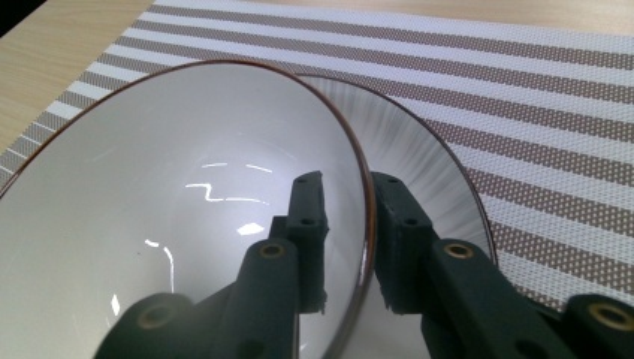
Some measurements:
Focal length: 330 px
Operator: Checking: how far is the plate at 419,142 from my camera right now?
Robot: 13.2 cm
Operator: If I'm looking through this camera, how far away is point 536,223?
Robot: 13.4 cm
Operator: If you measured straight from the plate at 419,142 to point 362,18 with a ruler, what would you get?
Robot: 13.7 cm
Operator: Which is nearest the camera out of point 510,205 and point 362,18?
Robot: point 510,205
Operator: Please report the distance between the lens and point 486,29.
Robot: 19.6 cm
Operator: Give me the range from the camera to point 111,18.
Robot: 30.9 cm
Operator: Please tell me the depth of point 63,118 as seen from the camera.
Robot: 24.3 cm
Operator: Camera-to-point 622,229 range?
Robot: 12.6 cm
